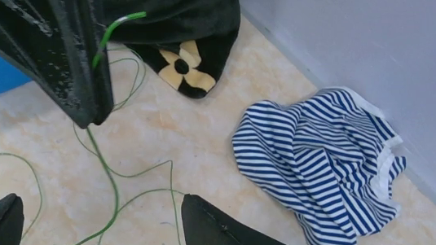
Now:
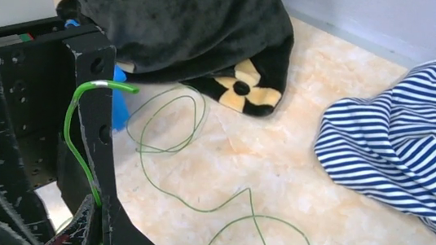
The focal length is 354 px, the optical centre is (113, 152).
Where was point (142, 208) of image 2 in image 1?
[62, 162]
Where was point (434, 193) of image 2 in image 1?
[312, 196]
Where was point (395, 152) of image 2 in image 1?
[293, 156]
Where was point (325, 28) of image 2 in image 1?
[264, 32]
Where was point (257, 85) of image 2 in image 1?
[196, 67]
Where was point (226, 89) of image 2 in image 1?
[167, 64]
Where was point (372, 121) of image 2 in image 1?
[283, 126]
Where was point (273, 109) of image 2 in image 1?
[205, 94]
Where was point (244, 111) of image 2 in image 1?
[179, 89]
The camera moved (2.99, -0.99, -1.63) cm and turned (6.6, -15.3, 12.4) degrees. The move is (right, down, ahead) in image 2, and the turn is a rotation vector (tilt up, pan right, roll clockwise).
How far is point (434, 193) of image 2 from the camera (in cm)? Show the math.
Same point in image 1: (312, 196)
Lens distortion: too large to triangulate
Depth ≈ 38.0 cm
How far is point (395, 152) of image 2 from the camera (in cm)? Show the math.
Same point in image 1: (293, 156)
Lens distortion: too large to triangulate
Depth ≈ 40.6 cm
